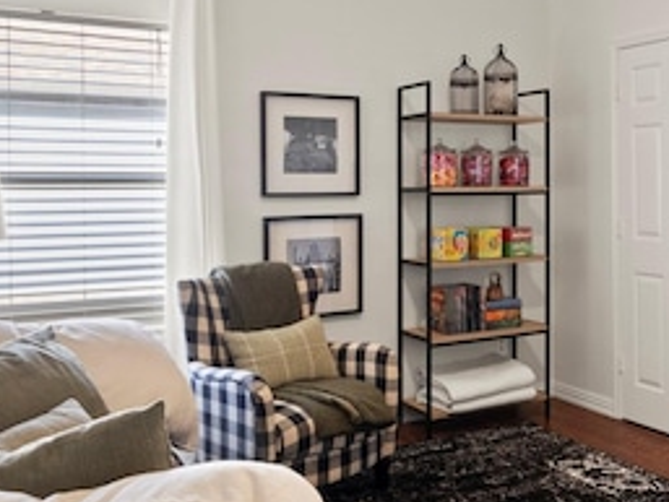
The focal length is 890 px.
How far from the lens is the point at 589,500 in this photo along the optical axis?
349 cm

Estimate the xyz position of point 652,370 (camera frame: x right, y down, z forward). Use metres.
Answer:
(1.66, 0.63, 4.48)

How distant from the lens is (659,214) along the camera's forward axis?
4.36 m

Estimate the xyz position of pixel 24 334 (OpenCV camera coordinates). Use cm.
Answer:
(-88, 24, 278)

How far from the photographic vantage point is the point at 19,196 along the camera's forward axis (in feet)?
13.8

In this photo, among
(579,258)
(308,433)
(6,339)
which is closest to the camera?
(6,339)

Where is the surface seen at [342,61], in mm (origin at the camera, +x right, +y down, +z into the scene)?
(53, -1013, 4736)

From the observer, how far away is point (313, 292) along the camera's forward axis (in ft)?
13.6

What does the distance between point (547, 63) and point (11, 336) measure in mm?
3526

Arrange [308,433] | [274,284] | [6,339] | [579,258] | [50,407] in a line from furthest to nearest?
[579,258]
[274,284]
[308,433]
[6,339]
[50,407]

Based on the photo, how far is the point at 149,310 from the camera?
4.42 metres

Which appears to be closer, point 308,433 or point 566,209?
point 308,433

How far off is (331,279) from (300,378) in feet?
3.29

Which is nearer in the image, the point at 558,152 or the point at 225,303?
the point at 225,303

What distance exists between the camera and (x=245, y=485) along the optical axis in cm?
114

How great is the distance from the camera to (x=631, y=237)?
459 cm

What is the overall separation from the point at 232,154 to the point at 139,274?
72 cm

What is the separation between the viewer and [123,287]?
4.38 metres

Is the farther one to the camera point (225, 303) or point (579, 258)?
point (579, 258)

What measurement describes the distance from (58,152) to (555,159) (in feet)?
8.84

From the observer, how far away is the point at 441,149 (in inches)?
189

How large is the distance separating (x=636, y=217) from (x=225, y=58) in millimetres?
2261

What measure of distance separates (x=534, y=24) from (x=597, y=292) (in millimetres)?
1643
